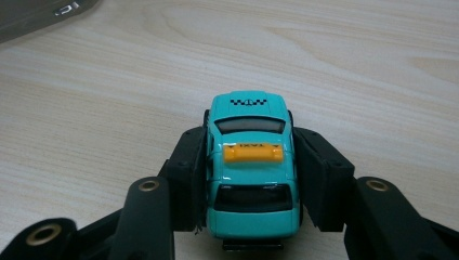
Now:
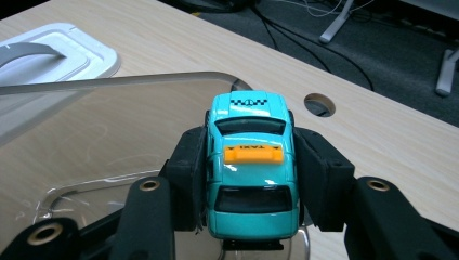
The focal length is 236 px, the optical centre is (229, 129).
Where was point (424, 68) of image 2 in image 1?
out of view
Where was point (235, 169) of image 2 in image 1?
moved
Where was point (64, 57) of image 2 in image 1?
out of view
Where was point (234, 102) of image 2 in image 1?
moved
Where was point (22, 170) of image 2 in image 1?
out of view
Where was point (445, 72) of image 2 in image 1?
out of view
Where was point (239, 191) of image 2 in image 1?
moved
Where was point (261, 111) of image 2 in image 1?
moved
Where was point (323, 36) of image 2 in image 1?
out of view
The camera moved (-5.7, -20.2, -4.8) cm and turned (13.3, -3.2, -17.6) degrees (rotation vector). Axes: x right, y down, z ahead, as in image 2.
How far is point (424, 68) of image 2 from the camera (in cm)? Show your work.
Match in image 1: out of view, so can't triangulate
Estimated depth ≈ 154.5 cm
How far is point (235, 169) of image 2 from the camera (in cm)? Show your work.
Match in image 1: it moved, so can't triangulate
Estimated depth ≈ 8.4 cm
